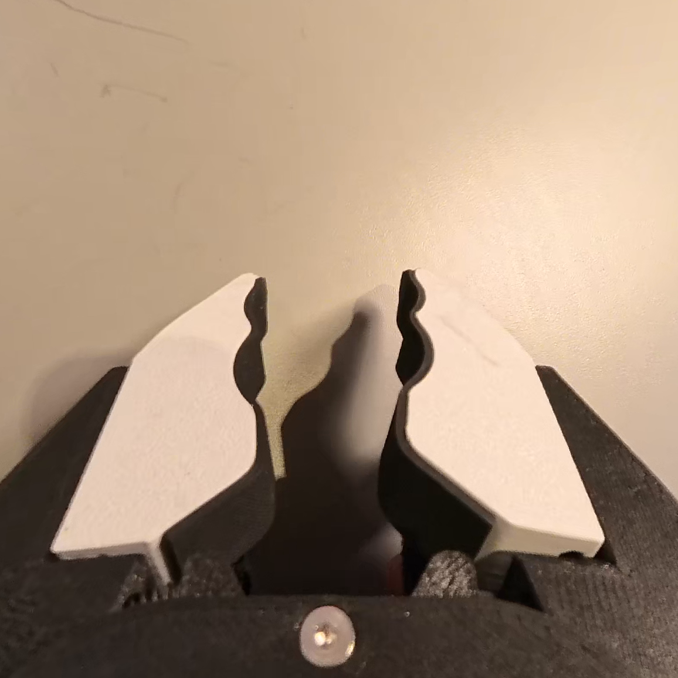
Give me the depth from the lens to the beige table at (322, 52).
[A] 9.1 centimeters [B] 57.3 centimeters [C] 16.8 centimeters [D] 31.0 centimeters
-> C
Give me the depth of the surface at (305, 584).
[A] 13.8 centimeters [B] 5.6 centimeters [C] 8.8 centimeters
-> A
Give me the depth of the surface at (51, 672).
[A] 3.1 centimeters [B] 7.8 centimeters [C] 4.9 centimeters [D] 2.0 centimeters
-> C
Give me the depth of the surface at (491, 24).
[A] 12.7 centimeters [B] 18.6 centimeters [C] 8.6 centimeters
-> B
